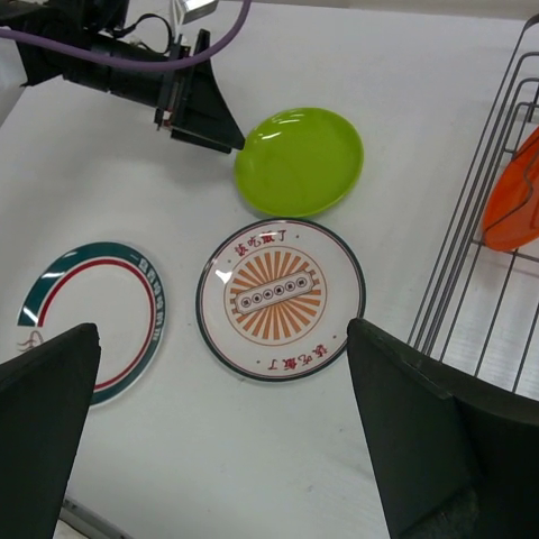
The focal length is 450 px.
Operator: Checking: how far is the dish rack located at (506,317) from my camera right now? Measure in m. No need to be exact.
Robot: 0.41 m
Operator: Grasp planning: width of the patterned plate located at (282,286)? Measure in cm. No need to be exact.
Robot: 18 cm
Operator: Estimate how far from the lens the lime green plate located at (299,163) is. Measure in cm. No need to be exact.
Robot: 52 cm
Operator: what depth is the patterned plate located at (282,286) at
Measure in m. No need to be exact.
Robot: 0.47 m
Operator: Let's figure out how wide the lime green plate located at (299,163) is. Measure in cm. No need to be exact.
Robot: 15 cm
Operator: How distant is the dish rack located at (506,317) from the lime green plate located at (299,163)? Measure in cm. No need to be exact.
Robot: 27 cm
